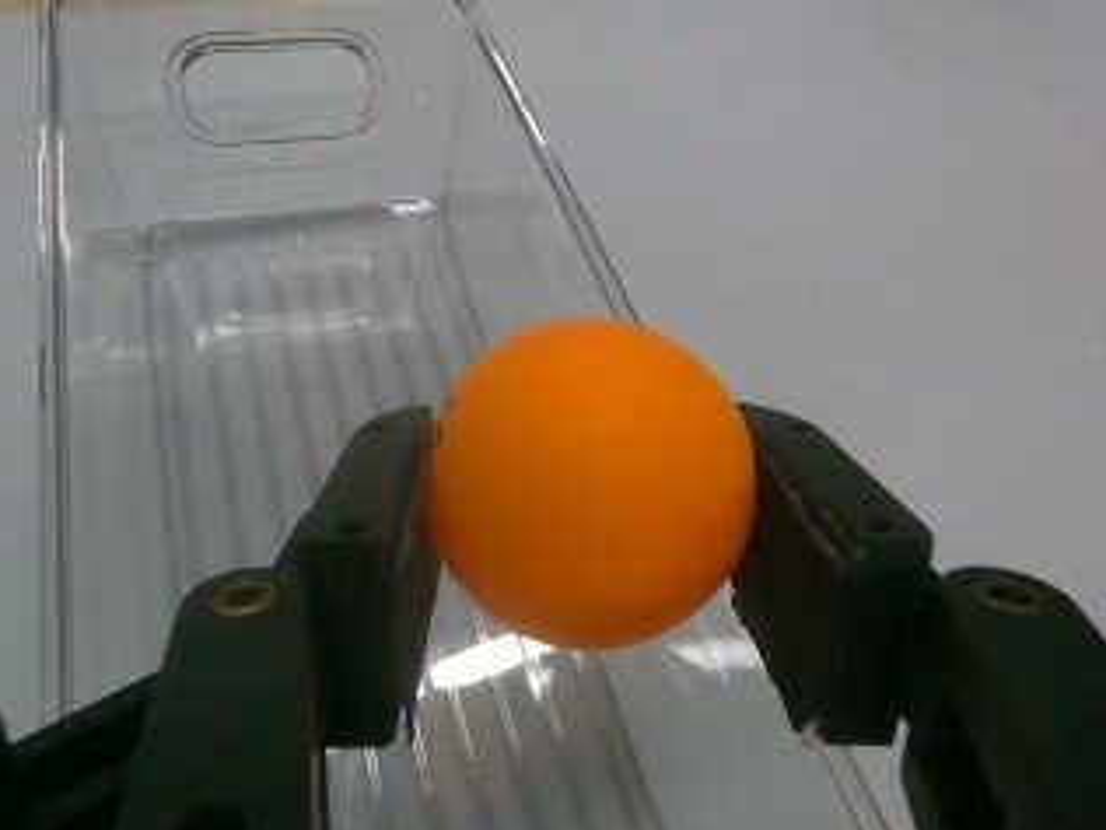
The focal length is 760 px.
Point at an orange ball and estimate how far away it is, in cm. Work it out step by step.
Location: (617, 555)
Endpoints: (428, 483), (754, 483)
Size in pixels = 754 − 428 = 326 px
Real size ≈ 3.6 cm
Distance from the camera = focal length × real size / size in pixels = 760 × 3.6 / 326 = 8.4 cm
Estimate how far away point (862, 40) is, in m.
0.356
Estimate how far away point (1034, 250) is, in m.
0.292
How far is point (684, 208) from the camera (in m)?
0.273
